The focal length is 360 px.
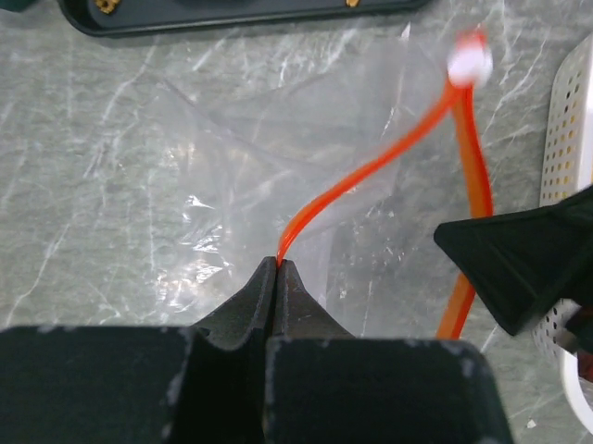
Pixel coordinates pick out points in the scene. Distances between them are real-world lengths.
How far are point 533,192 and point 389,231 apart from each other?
135 millimetres

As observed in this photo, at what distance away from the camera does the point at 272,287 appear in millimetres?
113

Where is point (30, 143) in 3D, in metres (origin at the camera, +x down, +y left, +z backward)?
(-0.080, 0.262, -0.354)

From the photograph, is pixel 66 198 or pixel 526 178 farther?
pixel 66 198

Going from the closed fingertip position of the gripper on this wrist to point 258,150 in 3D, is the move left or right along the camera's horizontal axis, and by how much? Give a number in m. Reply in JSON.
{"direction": "left", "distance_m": 0.029}

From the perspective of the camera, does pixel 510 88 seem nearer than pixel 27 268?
Yes

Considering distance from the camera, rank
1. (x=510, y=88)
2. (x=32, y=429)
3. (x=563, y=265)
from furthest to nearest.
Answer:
(x=510, y=88) > (x=563, y=265) > (x=32, y=429)

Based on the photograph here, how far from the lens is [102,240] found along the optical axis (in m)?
0.36

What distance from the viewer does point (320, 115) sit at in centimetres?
33.6

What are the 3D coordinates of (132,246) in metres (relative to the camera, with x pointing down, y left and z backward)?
(0.022, 0.161, -0.355)

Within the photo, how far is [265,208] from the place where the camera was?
1.132 ft

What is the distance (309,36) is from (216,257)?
0.23m

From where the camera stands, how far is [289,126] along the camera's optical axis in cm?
33.9

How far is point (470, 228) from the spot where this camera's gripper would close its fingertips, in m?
0.12

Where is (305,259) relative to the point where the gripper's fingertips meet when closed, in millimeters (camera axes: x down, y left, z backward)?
(16, -15, -197)

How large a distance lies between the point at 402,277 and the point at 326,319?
0.900ft

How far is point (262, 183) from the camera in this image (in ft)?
1.13

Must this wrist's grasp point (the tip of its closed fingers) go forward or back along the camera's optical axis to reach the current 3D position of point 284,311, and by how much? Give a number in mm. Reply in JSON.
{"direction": "back", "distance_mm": 58}

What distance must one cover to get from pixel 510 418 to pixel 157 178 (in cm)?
41.3

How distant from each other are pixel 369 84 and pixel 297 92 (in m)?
0.07

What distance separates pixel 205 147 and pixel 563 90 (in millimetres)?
309

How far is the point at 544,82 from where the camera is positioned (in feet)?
1.06

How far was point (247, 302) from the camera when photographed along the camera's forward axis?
0.318 ft

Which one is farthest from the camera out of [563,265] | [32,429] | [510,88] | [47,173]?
[47,173]

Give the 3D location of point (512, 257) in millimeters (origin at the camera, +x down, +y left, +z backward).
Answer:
(17, -114, -188)

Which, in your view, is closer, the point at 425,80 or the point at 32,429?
the point at 32,429

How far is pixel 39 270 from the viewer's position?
36.2cm
